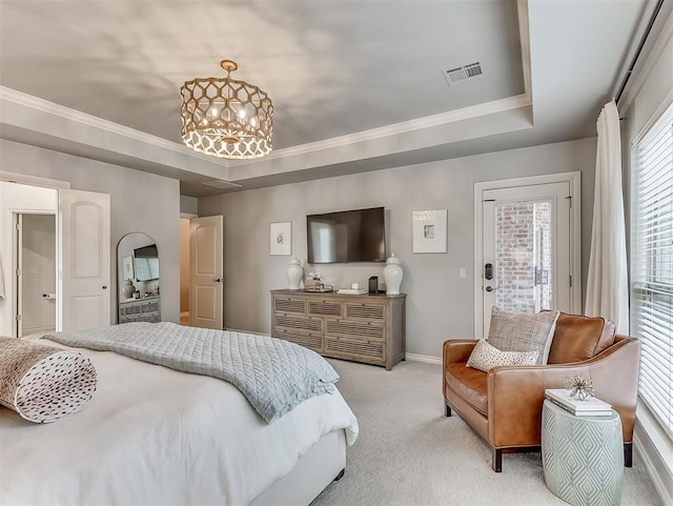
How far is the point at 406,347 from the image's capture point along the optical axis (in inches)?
177

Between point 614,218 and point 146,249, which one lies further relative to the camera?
point 146,249

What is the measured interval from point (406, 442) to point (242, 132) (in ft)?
8.12

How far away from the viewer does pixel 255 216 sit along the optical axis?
579 cm

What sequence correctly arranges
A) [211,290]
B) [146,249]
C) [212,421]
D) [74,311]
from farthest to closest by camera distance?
[211,290], [146,249], [74,311], [212,421]

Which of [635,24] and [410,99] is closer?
[635,24]

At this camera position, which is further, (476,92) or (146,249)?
(146,249)

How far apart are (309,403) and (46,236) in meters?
5.96

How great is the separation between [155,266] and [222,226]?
1.46m

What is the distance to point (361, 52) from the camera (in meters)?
2.57

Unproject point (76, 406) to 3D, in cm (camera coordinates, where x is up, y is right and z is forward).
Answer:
(-51, -86, 120)

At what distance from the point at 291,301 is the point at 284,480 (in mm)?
3209

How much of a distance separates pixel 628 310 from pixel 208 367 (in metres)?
2.94

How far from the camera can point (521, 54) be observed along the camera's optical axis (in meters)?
2.59

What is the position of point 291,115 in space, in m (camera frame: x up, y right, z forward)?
(1.39, -0.45, 3.65)

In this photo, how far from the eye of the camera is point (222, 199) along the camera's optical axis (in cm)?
618

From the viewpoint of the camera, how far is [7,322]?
502cm

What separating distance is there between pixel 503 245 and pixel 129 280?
4.48m

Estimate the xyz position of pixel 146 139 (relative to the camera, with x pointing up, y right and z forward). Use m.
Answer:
(1.32, -2.21, 4.21)

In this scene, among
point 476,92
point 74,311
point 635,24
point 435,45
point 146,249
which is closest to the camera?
point 635,24

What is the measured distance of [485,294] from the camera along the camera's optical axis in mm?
4039

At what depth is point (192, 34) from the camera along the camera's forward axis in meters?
2.38

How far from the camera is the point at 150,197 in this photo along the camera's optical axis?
15.8 ft
